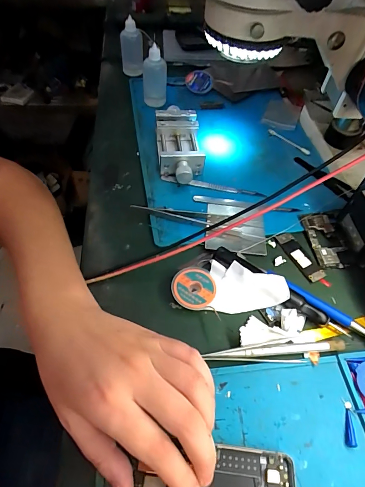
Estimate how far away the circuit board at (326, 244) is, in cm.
36.4
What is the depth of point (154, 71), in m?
0.462
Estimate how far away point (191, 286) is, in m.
0.310
